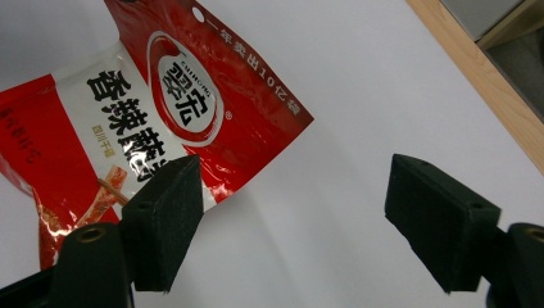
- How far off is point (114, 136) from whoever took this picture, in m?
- Its depth is about 0.201 meters.
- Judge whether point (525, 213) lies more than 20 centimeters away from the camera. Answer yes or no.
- Yes.
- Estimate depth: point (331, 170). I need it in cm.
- Approximately 24.5 centimeters.
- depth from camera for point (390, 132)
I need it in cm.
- Roughly 27.2 centimeters.
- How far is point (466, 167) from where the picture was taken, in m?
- Approximately 0.272 meters.
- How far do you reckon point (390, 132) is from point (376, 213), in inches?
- Just about 3.3 inches.
